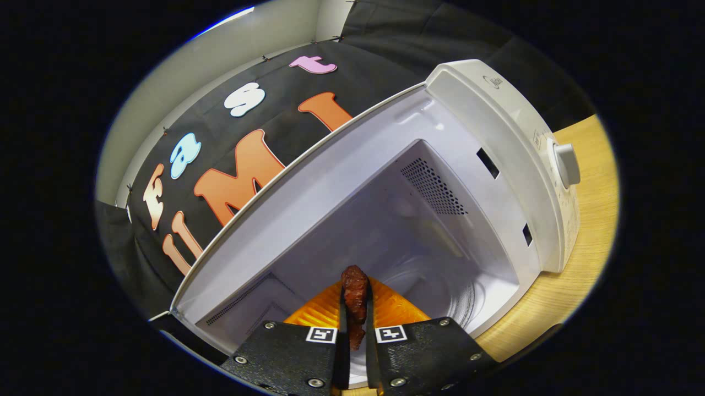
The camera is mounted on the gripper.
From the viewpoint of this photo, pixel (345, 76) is 0.591 m away.
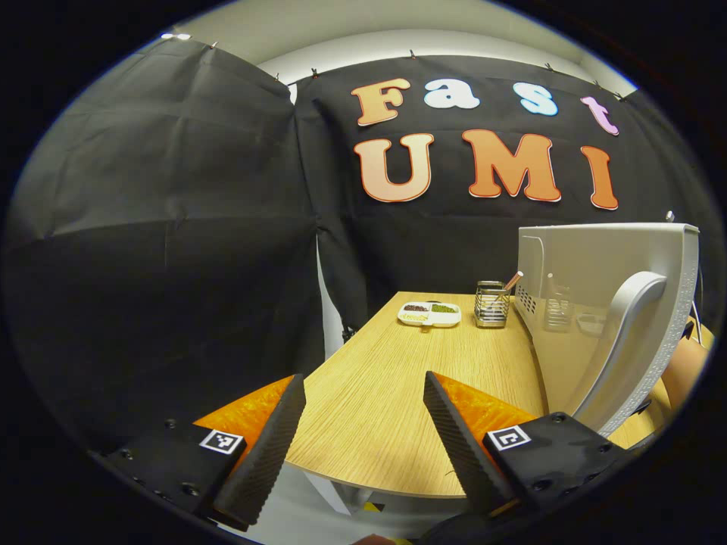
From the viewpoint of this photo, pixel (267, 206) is 0.776 m away.
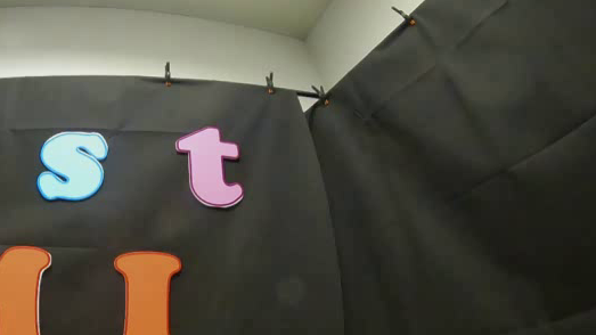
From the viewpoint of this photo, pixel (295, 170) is 1.137 m away.
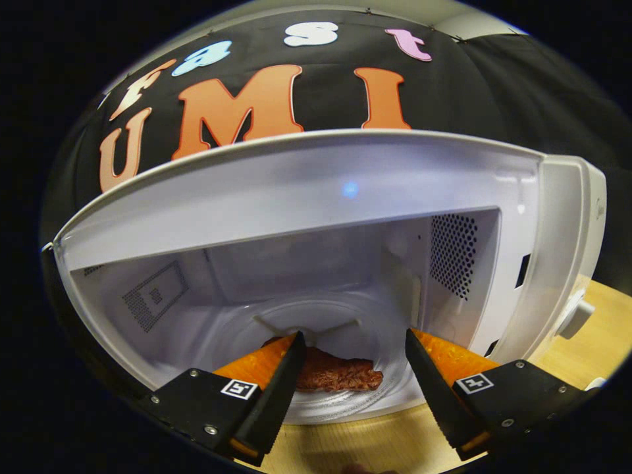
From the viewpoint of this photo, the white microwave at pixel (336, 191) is 0.063 m away.
